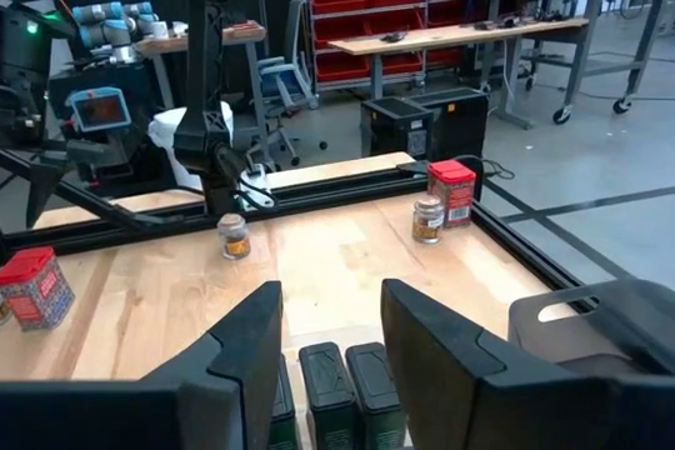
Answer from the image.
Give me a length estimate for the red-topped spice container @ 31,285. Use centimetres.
10.0

